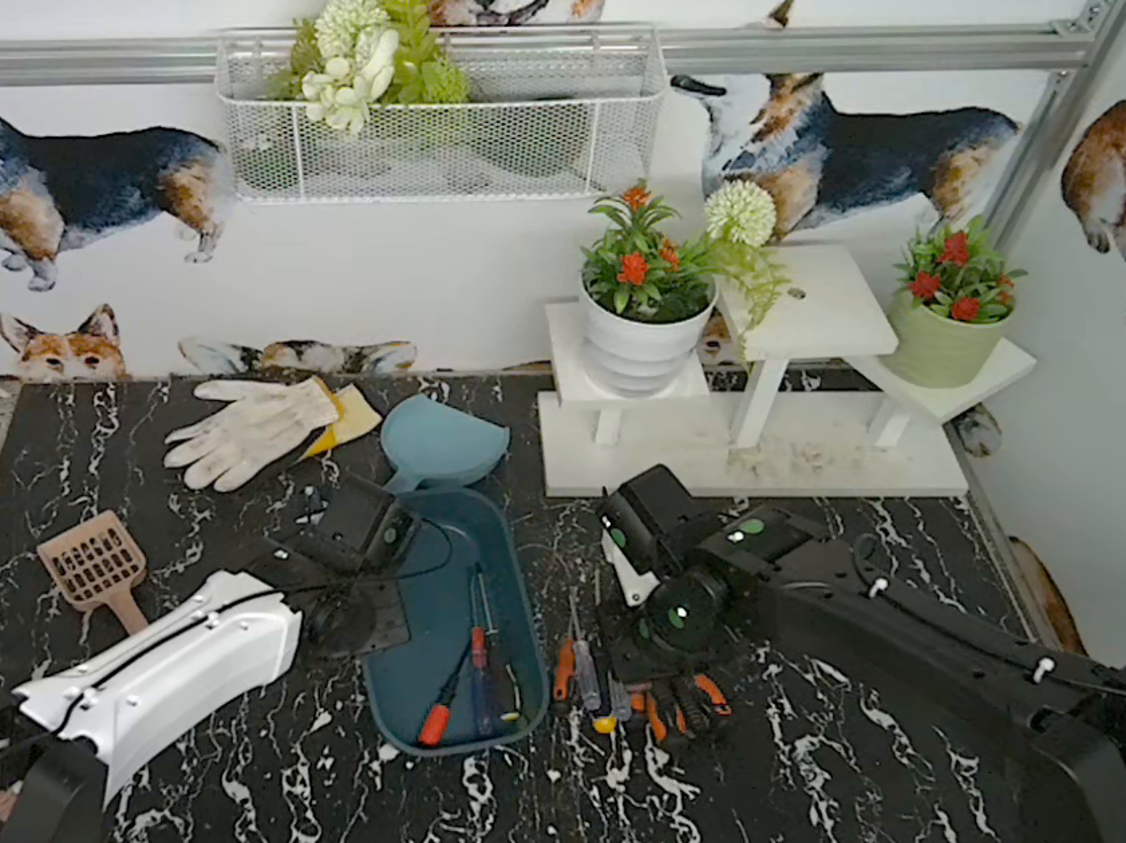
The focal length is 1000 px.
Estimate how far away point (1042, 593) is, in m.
1.084
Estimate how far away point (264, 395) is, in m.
1.190
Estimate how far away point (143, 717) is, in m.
0.510
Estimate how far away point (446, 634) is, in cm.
96.9
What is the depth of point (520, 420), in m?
1.201
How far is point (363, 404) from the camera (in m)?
1.191
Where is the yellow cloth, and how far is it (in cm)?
(354, 416), 119.4 cm
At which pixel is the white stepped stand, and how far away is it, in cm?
(797, 388), 123.5 cm
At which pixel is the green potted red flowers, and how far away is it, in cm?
(959, 292), 93.4 cm
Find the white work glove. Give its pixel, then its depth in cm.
(256, 424), 116.6 cm
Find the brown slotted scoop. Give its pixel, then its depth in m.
(99, 562), 1.068 m
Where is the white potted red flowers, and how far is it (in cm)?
(646, 293), 89.1 cm
